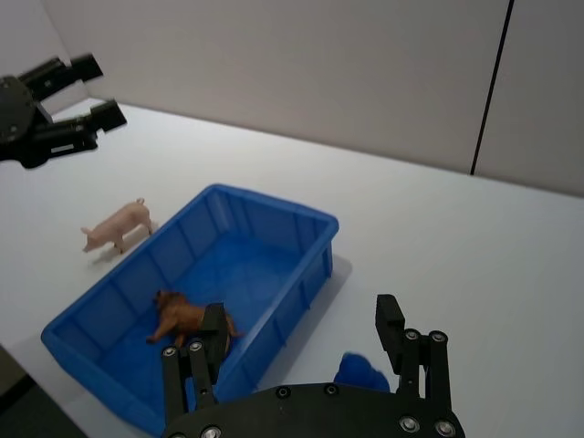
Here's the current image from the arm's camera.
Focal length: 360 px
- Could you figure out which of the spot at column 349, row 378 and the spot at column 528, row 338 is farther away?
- The spot at column 528, row 338.
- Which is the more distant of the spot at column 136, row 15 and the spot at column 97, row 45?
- The spot at column 97, row 45.
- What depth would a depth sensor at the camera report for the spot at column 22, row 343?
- 15.4 in.
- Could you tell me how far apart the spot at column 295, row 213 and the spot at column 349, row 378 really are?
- 6.9 in.
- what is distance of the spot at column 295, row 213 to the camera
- 15.2 in.
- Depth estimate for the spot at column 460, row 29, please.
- 16.1 in.
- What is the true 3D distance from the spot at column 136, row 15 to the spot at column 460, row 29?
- 23.7 in.
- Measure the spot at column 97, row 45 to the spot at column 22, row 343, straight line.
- 28.2 in.
